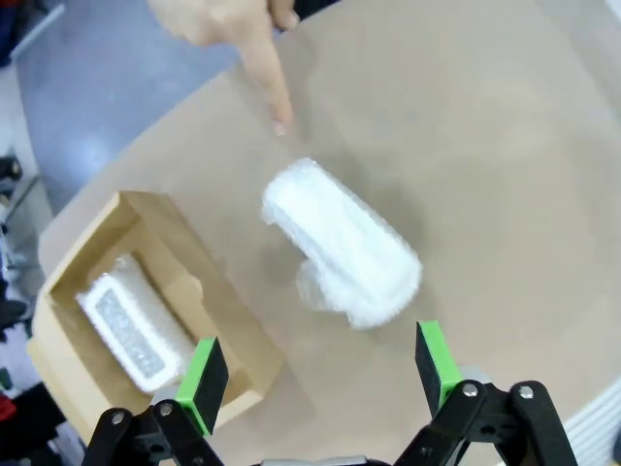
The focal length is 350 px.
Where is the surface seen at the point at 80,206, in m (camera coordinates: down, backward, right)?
(-0.046, -0.418, -0.327)

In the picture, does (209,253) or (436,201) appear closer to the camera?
(436,201)

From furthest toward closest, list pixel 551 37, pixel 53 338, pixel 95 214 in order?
pixel 95 214 > pixel 53 338 > pixel 551 37

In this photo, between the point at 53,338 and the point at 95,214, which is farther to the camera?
the point at 95,214

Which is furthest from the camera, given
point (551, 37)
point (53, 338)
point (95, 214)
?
point (95, 214)

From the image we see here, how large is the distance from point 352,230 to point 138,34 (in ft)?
5.541

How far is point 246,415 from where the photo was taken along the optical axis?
397 mm

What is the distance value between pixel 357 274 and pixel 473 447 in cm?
29.7

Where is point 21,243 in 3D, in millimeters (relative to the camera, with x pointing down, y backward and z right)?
(25, -1537, -1677)

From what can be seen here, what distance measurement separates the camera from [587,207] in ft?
1.059

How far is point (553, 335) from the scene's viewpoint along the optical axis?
33.8cm

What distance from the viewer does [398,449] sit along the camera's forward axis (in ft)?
1.221

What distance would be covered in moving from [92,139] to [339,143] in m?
1.556

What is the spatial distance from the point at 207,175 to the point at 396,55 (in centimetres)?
25.2

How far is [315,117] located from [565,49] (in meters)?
0.332

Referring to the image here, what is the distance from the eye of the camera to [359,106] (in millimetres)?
356

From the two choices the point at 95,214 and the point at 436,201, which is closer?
the point at 436,201

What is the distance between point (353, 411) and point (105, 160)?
5.078ft

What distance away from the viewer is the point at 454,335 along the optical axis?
0.356 m

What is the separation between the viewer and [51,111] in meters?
1.451

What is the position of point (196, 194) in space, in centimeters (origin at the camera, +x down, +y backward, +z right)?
(-5.1, -38.9, -13.4)

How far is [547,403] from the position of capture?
0.256 feet

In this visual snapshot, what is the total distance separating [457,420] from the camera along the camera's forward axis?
81 mm
